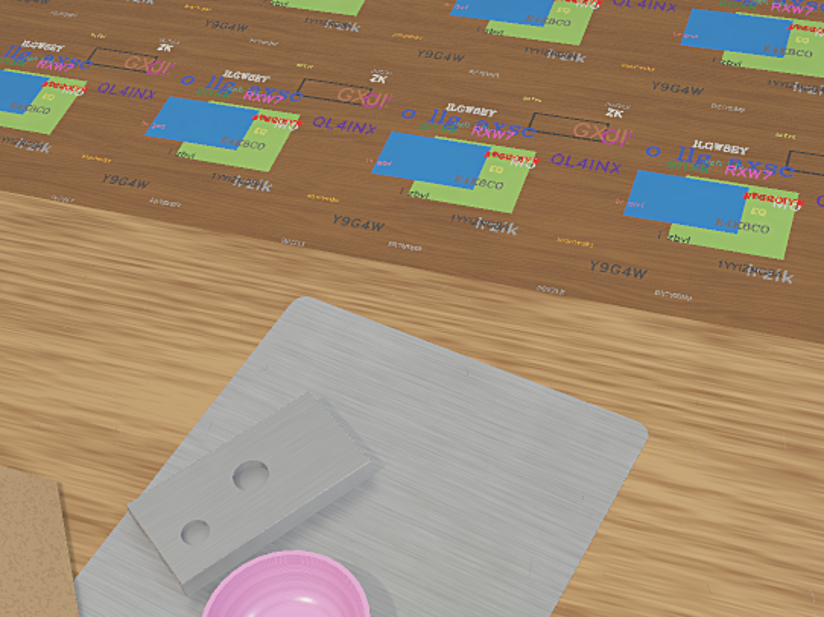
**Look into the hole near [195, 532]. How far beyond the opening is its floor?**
0.005 m

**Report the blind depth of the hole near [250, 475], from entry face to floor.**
0.007 m

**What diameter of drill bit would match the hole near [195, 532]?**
0.018 m

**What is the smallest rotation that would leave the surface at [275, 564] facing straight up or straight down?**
63 deg

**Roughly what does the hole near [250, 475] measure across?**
0.023 m

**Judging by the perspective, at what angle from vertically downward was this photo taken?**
41 deg

